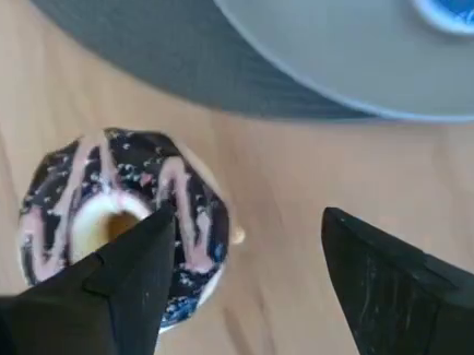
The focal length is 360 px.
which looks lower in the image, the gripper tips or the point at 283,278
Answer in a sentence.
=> In the image, the point at 283,278 appears lower than the gripper tips.
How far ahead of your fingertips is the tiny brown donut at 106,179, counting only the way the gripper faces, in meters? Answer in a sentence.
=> The fingertips would draw even with the tiny brown donut at 106,179 after a forward move of 0.016 m.
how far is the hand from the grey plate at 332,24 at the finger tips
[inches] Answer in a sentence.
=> The distance from the fingertips to the grey plate at 332,24 is 3.4 in.
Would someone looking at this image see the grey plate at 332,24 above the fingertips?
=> Yes.
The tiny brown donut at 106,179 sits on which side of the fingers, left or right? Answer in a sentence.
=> For alignment with the tiny brown donut at 106,179, the direction of travel is left.
